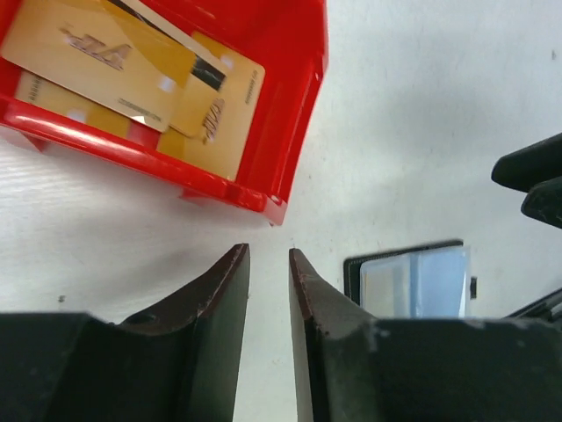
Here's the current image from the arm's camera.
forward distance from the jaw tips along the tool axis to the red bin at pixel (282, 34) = 0.14 meters
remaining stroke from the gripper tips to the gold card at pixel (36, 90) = 0.08 meters
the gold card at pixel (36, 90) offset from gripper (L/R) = Left 0.12 meters
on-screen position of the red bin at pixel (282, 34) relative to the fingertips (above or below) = Above
